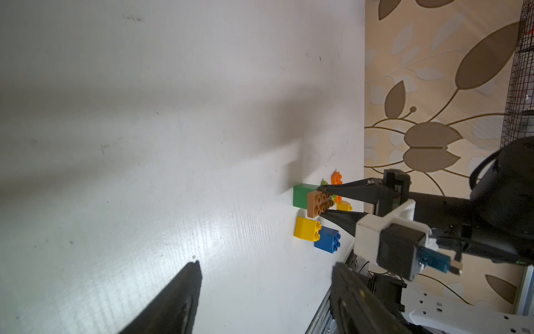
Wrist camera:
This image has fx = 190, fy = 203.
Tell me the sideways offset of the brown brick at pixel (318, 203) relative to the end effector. 0.08 m right
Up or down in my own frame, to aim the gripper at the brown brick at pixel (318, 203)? down
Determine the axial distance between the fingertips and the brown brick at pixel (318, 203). 0.17 m
